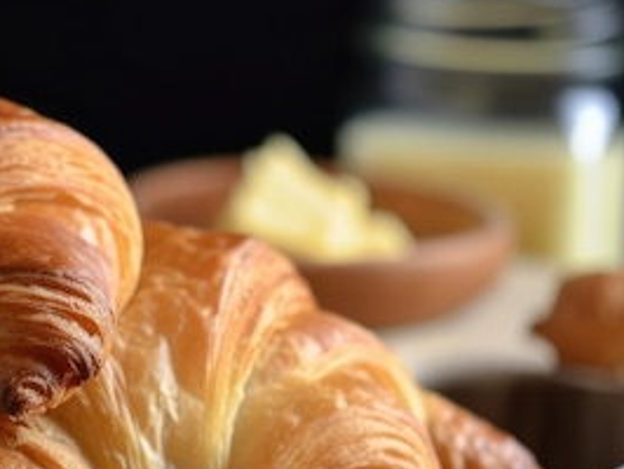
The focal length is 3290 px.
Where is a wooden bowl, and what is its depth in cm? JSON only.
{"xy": [360, 287], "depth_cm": 93.6}
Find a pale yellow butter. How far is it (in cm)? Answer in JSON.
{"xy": [308, 207], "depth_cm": 96.7}
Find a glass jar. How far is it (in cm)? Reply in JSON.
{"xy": [507, 90], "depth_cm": 105.5}
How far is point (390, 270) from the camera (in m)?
0.94
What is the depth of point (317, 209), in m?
0.96
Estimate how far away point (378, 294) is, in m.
0.94
